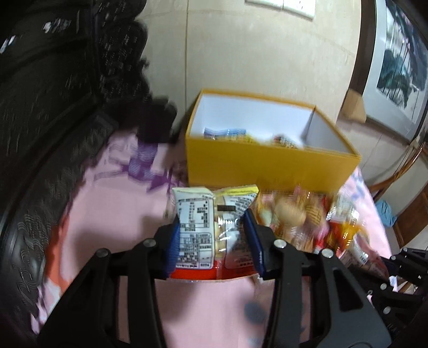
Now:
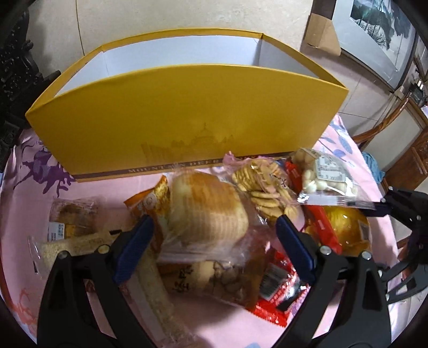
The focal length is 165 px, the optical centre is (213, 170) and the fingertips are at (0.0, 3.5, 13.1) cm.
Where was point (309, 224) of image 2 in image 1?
[331, 230]
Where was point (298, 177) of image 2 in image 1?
[328, 205]
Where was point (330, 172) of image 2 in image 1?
[344, 205]
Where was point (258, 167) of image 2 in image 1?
[310, 195]
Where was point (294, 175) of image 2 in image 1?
[325, 205]
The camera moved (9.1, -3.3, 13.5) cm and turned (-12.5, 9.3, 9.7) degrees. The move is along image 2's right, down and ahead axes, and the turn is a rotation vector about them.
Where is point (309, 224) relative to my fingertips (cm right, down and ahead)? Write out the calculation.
Same point in image 1: (331, 230)
Lens distortion: too large to triangulate
Estimated depth ≈ 11.7 cm
Right of the camera ≈ 8.2 cm
Down from the camera ≈ 4.6 cm
Offset = (right, down, depth) − fingertips = (8.2, 4.6, 11.7) − (0.0, 3.5, 13.1) = (8.2, 1.1, -1.4) cm
Is that point where the fingertips would close? no
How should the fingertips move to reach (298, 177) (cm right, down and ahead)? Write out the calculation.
Same point in image 1: (328, 205)
Lens distortion: too large to triangulate
Estimated depth ≈ 14.4 cm
Right of the camera ≈ 8.2 cm
Down from the camera ≈ 0.7 cm
Offset = (right, down, depth) − fingertips = (8.2, 0.7, 14.4) − (0.0, 3.5, 13.1) = (8.2, -2.8, 1.3) cm
Is that point where the fingertips would close? no
